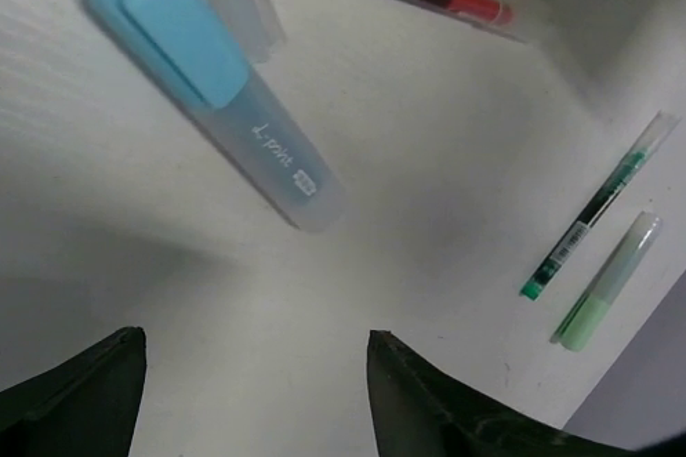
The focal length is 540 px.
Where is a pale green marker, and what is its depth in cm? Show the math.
Pixel: (588, 312)
Edge pixels: (565, 347), (653, 214)
Span in the image = √((653 - 565)² + (347 - 214)²) = 159 px
Real span ≈ 11.8 cm
Distance = focal length × real span / span in the image = 540 × 11.8 / 159 = 40.1 cm
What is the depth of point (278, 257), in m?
0.224
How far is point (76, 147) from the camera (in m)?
0.157
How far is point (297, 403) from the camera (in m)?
0.288
